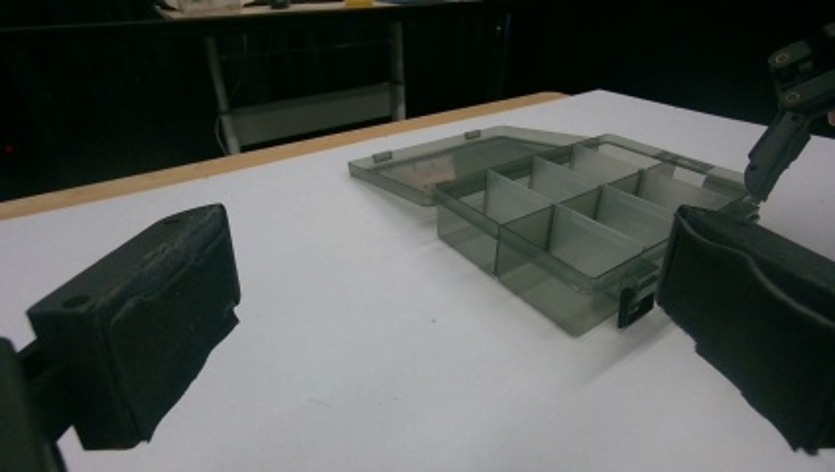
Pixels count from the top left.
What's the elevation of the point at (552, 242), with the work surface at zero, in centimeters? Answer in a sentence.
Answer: It's 1.9 centimeters up.
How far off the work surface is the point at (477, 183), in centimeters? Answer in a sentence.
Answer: It's 3.6 centimeters up.
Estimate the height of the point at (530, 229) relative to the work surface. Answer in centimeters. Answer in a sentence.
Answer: Its height is 3.2 centimeters.
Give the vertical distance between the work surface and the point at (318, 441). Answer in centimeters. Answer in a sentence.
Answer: Its height is 0.0 centimeters.
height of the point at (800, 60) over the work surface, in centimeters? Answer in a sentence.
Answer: Its height is 13.2 centimeters.
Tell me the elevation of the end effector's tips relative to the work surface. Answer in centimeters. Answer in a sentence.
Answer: The drop is 11.2 centimeters.
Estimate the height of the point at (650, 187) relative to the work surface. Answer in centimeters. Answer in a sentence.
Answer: Its height is 3.4 centimeters.
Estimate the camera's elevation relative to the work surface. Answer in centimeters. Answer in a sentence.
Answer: It's 16.3 centimeters up.
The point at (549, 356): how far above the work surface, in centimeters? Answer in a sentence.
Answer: Its height is 0.0 centimeters.
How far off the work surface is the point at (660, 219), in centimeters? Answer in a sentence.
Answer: Its height is 3.6 centimeters.
